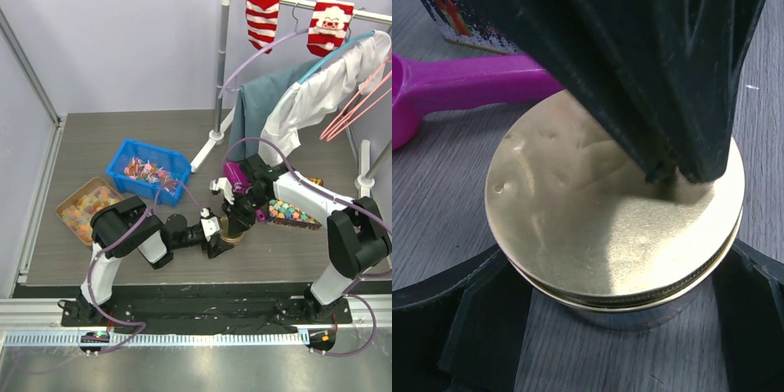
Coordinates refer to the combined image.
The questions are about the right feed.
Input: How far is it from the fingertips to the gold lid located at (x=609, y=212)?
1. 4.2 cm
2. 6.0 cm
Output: 2. 6.0 cm
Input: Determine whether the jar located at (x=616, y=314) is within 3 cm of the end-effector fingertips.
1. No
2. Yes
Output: 1. No
